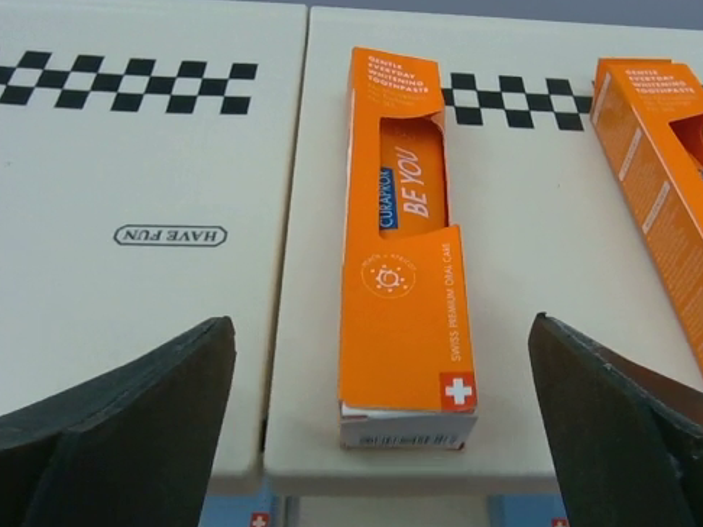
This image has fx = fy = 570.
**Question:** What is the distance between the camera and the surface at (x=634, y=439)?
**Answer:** Approx. 8.6 cm.

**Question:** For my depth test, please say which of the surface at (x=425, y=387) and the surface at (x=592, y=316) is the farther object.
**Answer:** The surface at (x=592, y=316).

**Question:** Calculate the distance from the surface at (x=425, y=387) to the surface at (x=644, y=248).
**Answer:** Approx. 12.9 cm.

